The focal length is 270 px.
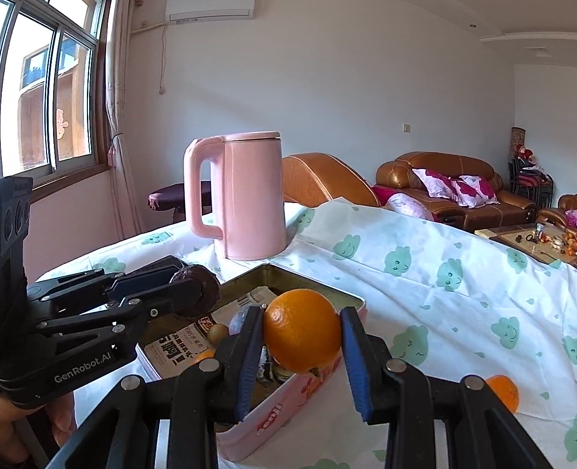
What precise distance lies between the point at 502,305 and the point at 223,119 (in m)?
2.381

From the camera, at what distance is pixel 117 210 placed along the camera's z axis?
5.891 feet

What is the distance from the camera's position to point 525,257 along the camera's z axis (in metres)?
0.307

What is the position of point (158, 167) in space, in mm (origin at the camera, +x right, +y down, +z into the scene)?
(-1171, -605, 2152)

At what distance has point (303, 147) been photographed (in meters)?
2.445

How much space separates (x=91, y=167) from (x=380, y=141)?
267.9cm

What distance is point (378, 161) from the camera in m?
2.672

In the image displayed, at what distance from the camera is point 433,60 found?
239.1 centimetres

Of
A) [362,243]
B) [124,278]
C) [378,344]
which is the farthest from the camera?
[362,243]

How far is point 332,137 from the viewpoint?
8.130ft

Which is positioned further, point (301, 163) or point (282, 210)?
point (301, 163)

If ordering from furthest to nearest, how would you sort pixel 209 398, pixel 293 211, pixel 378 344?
pixel 293 211 → pixel 378 344 → pixel 209 398

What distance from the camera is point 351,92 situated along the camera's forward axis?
7.751 ft

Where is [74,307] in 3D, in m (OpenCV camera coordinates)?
(-0.151, 0.049, 0.137)

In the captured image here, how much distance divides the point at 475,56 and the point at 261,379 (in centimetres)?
439.4

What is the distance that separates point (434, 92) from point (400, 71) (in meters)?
0.554

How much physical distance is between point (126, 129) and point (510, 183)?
4860mm

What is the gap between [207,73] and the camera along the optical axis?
1.996 meters

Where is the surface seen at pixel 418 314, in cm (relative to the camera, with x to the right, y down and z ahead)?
(16.4, 10.1, 29.8)

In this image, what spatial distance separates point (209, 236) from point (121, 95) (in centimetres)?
193.9

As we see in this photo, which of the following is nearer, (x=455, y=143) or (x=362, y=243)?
(x=362, y=243)

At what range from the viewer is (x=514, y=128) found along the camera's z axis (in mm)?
2979
